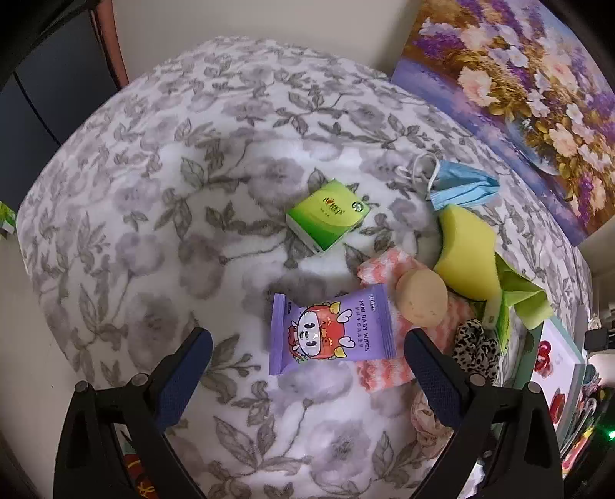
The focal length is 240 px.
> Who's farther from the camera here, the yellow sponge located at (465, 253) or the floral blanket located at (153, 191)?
floral blanket
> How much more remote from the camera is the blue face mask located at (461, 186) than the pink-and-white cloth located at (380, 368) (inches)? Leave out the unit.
1.2
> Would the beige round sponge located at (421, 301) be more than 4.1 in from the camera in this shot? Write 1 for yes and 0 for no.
1
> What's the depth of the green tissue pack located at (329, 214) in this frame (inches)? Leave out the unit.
7.9
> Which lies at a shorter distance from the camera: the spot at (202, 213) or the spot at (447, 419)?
spot at (447, 419)
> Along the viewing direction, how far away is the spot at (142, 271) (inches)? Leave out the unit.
7.5
